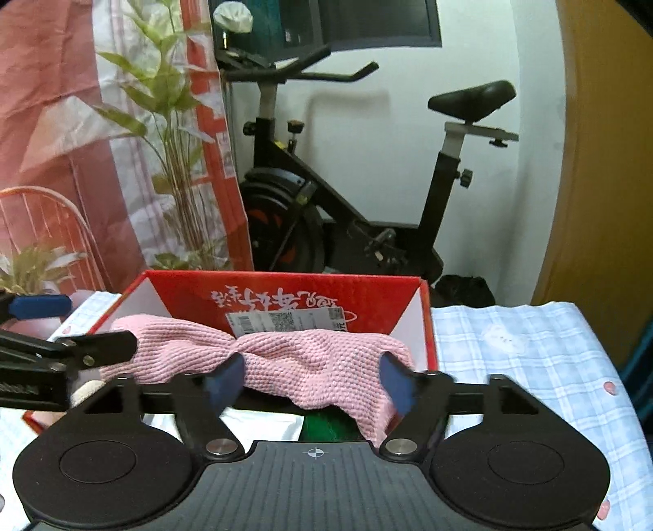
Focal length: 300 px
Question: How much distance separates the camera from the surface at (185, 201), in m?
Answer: 0.758 m

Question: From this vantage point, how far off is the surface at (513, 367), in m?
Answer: 0.296 m

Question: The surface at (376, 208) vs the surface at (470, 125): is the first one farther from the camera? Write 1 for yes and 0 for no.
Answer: 1

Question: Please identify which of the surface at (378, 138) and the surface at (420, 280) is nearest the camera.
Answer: The surface at (420, 280)

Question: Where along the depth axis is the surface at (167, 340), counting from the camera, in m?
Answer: 0.234 m

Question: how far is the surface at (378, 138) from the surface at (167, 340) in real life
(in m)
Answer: 1.029 m

